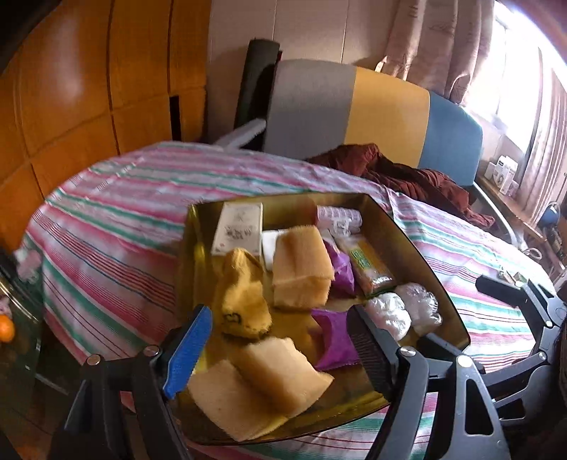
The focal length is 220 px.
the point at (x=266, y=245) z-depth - 27 cm.
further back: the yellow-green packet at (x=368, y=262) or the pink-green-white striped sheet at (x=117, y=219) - The pink-green-white striped sheet.
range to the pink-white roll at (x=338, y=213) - 30 cm.
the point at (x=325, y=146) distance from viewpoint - 90 cm.
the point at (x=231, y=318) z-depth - 17 cm.
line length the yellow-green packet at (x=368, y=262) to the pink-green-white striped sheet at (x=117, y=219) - 42 cm.
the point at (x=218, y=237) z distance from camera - 23 cm.
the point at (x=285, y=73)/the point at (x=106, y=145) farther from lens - The point at (x=285, y=73).
